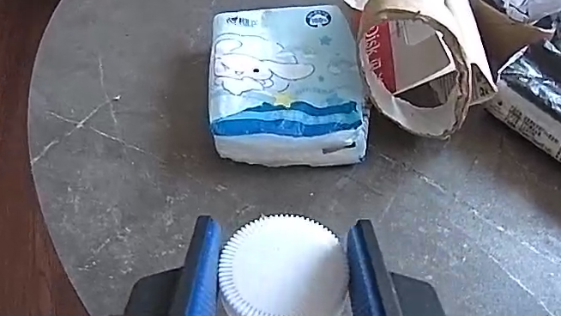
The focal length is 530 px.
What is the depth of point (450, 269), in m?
0.161
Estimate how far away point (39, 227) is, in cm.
73.1
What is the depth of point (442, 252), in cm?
16.6
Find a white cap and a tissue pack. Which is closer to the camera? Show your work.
White cap: pixel (285, 273), depth ≈ 11.6 cm
Tissue pack: pixel (285, 94), depth ≈ 18.7 cm
Compare the depths: 11.6 < 18.7
Closer to the camera: white cap
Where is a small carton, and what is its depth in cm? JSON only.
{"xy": [423, 60], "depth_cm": 20.2}
